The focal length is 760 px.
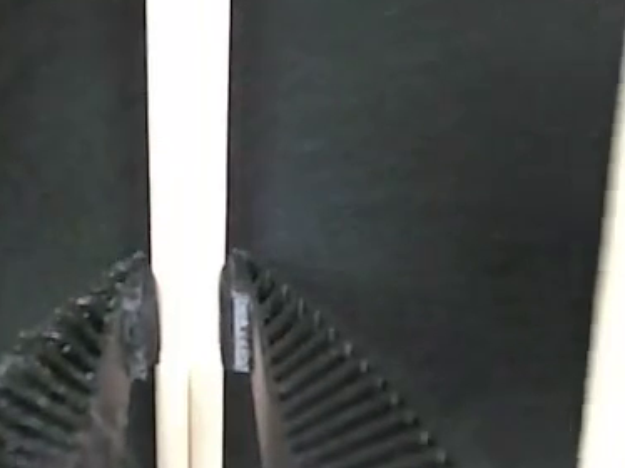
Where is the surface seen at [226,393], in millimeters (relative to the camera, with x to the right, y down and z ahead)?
(-16, 29, 140)

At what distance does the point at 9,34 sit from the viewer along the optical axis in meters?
0.11

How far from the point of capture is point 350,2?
125 mm

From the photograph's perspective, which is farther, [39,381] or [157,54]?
[157,54]

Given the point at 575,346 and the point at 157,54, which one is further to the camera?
the point at 575,346

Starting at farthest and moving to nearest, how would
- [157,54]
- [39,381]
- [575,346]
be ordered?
[575,346]
[157,54]
[39,381]

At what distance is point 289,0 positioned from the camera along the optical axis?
12.2 cm

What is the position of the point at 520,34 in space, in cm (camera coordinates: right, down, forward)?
(3.6, -3.5, 13.3)

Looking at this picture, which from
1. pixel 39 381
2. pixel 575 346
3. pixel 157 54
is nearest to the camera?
pixel 39 381

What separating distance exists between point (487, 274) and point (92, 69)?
8.1 centimetres

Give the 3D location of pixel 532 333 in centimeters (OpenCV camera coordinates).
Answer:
(4.2, 1.9, 15.3)

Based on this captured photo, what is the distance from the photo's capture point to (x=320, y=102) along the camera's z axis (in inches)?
5.09

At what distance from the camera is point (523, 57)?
135mm

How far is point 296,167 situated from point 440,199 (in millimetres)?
27

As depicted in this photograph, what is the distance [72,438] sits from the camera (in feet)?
0.29

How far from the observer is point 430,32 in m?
0.13

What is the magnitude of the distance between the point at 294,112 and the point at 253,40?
0.047 feet

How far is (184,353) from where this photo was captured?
13.4cm

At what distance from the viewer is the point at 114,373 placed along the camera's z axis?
0.346 ft

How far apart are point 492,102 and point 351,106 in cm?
2.5

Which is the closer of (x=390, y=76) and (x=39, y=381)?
(x=39, y=381)

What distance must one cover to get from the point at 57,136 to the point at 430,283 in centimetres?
7.2

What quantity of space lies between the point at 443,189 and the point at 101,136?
61mm
